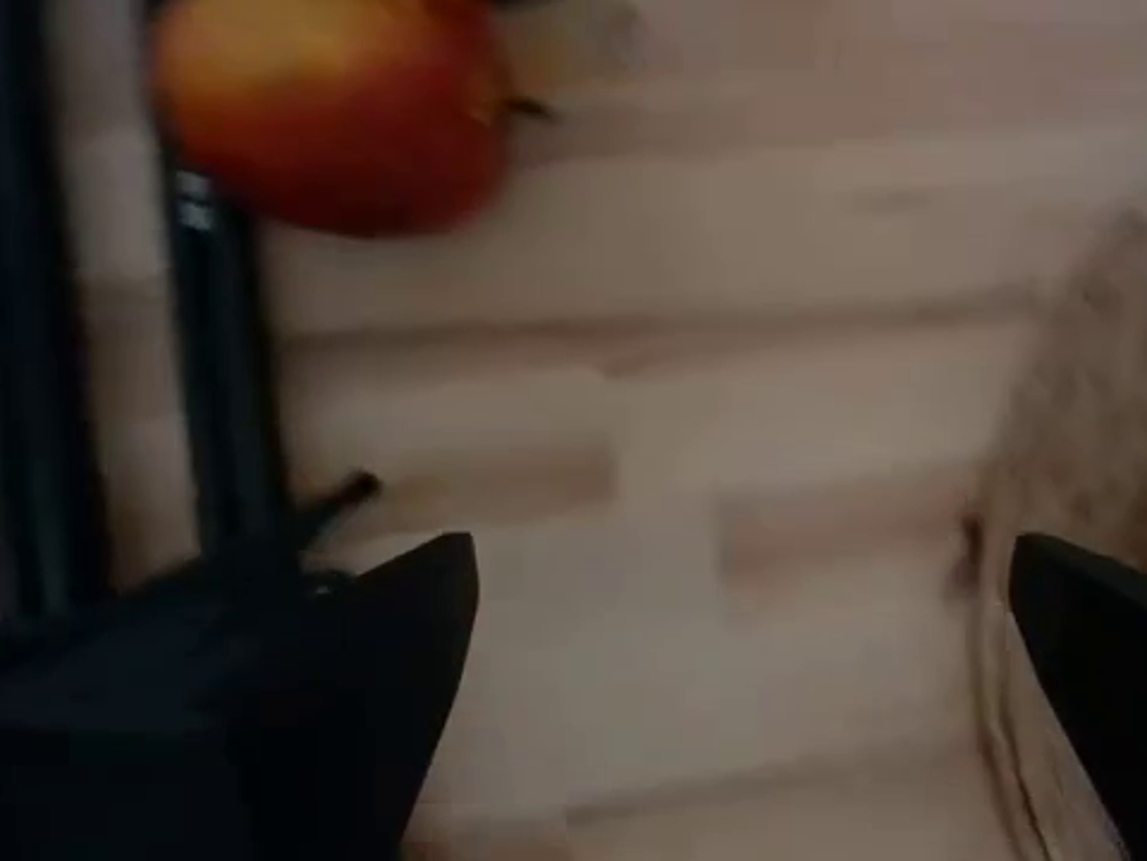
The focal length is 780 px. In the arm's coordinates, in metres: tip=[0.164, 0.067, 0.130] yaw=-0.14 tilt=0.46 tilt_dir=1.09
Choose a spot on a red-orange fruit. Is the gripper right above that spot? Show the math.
Red-orange fruit: pixel (338, 108)
Spot straight below the gripper: (648, 531)
Gap right in the picture ≈ -0.081 m
Gap up in the picture ≈ 0.104 m
Picture right, in the arm's axes = (cos(yaw), sin(yaw)) = (cos(-0.14), sin(-0.14)) = (0.990, -0.140)
Picture up, in the arm's axes = (-sin(yaw), cos(yaw)) = (0.140, 0.990)
Move = gap right * picture right + gap up * picture up = -0.081 * (0.990, -0.140) + 0.104 * (0.140, 0.990) = (-0.066, 0.114) m
Goal = tip + move = (0.164, 0.067) + (-0.066, 0.114) = (0.098, 0.181) m
Length of the move = sqrt((-0.066)^2 + 0.114^2) = 0.132 m
Lined up (within 0.02 m)? 0.132 >= 0.02, so no
